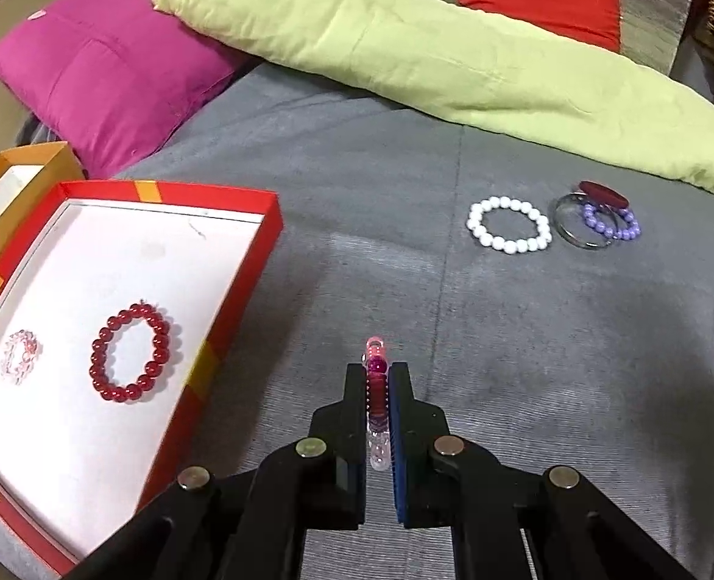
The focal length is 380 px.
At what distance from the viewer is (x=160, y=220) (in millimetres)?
268

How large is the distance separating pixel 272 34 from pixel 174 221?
0.239 m

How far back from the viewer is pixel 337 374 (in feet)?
0.642

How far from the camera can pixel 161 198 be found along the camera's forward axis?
0.264 metres

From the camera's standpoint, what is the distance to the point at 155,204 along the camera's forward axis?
270 millimetres

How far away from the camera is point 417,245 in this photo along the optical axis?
257mm

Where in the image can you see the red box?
(225, 342)

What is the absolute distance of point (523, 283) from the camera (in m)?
0.235

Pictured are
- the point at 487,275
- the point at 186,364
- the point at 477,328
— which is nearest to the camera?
the point at 186,364

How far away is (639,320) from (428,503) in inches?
9.22

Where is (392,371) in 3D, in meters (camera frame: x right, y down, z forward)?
(0.011, 0.026, 0.117)

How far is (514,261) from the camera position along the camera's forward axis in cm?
24.7

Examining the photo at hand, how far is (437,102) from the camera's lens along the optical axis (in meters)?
0.363

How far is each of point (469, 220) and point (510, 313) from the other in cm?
8.5

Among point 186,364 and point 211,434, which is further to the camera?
point 186,364

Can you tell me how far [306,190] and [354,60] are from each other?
0.170 meters

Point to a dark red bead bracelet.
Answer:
[132, 352]

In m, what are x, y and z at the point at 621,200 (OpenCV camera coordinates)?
(0.233, -0.078, 0.264)

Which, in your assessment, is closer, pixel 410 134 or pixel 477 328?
pixel 477 328

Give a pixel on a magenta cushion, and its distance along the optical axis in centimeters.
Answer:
(109, 61), 30.3 centimeters

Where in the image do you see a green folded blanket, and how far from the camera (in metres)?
[463, 67], 0.328 metres
